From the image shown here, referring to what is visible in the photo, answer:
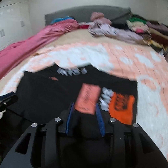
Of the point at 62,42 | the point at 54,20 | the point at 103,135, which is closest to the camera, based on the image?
the point at 103,135

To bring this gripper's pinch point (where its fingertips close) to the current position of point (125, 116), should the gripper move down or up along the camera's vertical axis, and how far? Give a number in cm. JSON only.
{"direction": "down", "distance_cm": 2.0}

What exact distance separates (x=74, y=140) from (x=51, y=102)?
0.100 meters

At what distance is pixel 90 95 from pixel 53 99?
89 millimetres

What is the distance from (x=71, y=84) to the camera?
207 mm

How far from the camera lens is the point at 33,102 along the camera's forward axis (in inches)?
6.36

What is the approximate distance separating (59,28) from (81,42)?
692mm

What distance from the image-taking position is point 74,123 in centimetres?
12.9

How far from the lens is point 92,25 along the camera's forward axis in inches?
31.01

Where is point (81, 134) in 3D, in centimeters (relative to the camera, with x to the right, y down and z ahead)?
(-0.5, 8.6, 11.5)

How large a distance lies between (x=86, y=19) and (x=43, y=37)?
50.40 inches

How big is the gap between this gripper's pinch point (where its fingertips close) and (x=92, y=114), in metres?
0.029

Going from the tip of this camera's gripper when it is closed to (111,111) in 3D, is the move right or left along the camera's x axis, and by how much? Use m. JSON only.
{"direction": "right", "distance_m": 0.048}

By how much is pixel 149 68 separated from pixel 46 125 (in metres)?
0.387

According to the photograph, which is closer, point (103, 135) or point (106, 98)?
point (103, 135)

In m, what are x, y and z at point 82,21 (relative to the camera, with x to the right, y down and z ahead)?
(-0.031, -1.407, 1.375)

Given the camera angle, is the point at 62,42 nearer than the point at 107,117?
No

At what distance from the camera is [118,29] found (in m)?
1.069

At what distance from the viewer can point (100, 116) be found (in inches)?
3.39

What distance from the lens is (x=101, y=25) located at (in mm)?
722

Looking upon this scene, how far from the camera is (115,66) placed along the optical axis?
0.267 metres

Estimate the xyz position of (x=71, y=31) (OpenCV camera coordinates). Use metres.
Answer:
(-0.216, -0.874, 1.106)

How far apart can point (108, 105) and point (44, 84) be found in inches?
7.10

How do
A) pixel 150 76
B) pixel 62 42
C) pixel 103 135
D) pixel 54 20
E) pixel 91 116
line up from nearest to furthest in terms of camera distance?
pixel 103 135
pixel 91 116
pixel 150 76
pixel 62 42
pixel 54 20

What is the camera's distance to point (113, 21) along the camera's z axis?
1.222 metres

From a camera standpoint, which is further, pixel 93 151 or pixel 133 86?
pixel 133 86

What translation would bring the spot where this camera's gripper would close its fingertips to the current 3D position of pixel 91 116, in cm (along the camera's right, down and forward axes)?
(1.1, 2.4, 1.1)
